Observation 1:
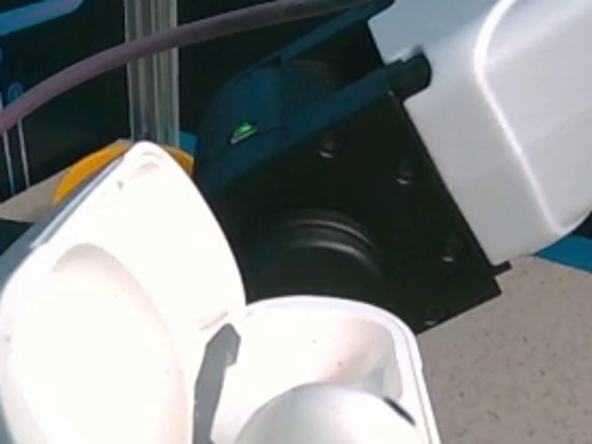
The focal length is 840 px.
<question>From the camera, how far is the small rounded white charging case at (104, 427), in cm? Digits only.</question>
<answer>6.3</answer>
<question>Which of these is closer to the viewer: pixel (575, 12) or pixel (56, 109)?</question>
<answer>pixel (575, 12)</answer>
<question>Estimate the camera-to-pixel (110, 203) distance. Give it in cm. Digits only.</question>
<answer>8.1</answer>
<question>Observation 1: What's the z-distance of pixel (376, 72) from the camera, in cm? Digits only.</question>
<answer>18.0</answer>
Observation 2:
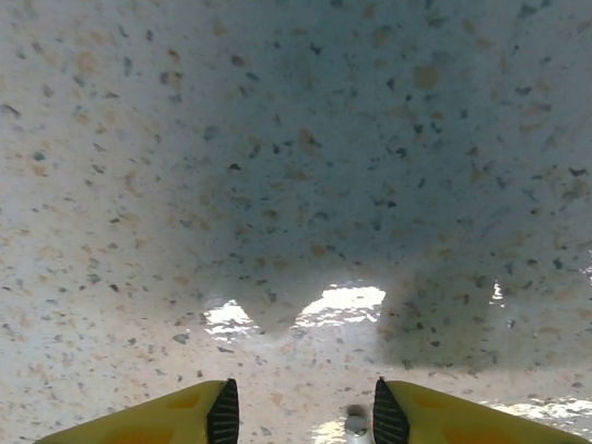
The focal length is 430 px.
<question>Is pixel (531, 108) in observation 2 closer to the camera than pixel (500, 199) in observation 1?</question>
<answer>yep</answer>
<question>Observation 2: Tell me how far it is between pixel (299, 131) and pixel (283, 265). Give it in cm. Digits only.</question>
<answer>3.0</answer>
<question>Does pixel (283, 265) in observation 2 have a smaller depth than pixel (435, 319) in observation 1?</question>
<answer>yep</answer>
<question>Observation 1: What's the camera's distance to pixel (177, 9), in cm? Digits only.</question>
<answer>82.9</answer>
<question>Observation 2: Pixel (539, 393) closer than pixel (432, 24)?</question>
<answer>nope</answer>
